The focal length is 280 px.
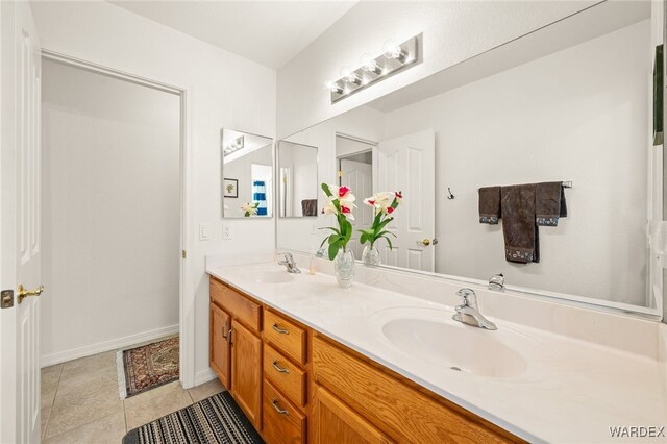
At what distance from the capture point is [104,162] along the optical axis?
98.7 inches

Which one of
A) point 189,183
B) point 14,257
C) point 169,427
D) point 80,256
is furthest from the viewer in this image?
point 80,256

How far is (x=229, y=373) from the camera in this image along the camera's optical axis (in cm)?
175

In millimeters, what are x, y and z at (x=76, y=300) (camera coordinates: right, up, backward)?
(-2175, -666, -2396)

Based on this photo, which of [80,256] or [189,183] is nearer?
[189,183]

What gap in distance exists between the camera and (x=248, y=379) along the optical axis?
1507 mm

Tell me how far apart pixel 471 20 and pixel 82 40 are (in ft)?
6.65

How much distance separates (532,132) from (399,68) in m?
0.73

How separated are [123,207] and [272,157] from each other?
58.5 inches

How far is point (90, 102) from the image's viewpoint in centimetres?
243

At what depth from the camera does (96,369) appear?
219 cm

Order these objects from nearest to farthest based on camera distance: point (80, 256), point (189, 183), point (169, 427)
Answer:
1. point (169, 427)
2. point (189, 183)
3. point (80, 256)

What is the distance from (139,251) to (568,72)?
326 cm

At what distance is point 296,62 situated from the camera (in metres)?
2.21

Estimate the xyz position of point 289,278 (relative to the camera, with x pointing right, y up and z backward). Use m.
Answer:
(-0.30, -0.38, -1.92)

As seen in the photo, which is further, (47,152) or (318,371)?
(47,152)

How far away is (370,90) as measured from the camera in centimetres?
161

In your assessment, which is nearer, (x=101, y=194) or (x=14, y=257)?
(x=14, y=257)

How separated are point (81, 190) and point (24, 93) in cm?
165

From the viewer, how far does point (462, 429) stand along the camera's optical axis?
62 centimetres

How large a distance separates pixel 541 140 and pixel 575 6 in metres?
0.43

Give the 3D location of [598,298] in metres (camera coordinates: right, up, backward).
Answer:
(0.84, -0.24, -0.89)

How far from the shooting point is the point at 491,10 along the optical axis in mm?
1127
